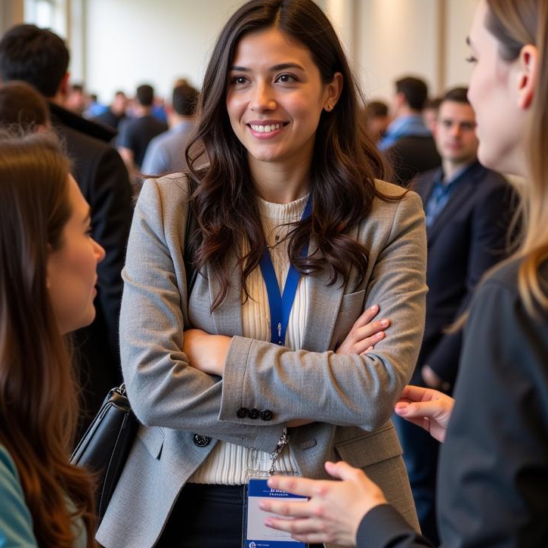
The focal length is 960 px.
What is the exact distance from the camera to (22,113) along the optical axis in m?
2.93

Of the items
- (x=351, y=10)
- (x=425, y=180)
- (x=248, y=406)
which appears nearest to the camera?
(x=248, y=406)

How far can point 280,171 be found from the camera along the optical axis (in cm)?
189

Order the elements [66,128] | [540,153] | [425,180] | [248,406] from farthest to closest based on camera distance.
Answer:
1. [425,180]
2. [66,128]
3. [248,406]
4. [540,153]

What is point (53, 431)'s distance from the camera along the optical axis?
1236mm

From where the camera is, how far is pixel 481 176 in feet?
11.6

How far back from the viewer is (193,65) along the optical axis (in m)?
22.1

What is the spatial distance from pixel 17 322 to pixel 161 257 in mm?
622

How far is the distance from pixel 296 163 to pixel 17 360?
0.87 m

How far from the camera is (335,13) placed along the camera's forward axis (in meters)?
19.1

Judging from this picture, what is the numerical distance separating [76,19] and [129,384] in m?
20.7

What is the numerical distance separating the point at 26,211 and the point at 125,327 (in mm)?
598

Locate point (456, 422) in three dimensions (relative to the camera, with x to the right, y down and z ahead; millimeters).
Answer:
(201, 164, 1054)

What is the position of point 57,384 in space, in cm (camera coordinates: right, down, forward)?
(-27, 14, 121)

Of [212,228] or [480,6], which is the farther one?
[212,228]

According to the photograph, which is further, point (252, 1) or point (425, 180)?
point (425, 180)

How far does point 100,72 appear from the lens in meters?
21.8

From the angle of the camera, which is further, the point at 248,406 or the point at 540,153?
the point at 248,406

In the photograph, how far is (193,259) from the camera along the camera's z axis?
5.92 ft

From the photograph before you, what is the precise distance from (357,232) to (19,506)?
0.93 meters

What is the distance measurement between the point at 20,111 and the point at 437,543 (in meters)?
2.17

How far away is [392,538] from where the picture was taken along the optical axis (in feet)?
3.75

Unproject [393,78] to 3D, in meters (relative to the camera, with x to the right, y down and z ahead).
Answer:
(1.82, -2.97, 14.56)
